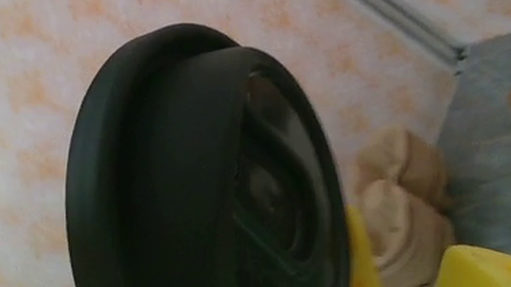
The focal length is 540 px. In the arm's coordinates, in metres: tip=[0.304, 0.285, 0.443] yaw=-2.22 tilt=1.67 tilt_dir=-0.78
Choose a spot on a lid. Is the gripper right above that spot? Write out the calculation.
Lid: at (206, 252)
Going straight down, the gripper lands at: (214, 270)
Gap right in the image ≈ 0.006 m
Gap up in the image ≈ -0.007 m (as if seen from straight overhead; perspective puts the point's pixel above the landing spot)
Image right, in the arm's axes = (cos(yaw), sin(yaw)) = (cos(-2.22), sin(-2.22)) = (-0.605, -0.797)
Image up, in the arm's axes = (-sin(yaw), cos(yaw)) = (0.797, -0.605)
Move = gap right × image right + gap up × image up = 0.006 × (-0.605, -0.797) + (-0.007) × (0.797, -0.605) = (-0.009, -0.001) m
Target = tip + move = (0.304, 0.285) + (-0.009, -0.001) = (0.295, 0.284) m
Distance to move = √((-0.009)² + (-0.001)²) = 0.009 m
Lined up (within 0.02 m)? 0.009 < 0.02, so yes
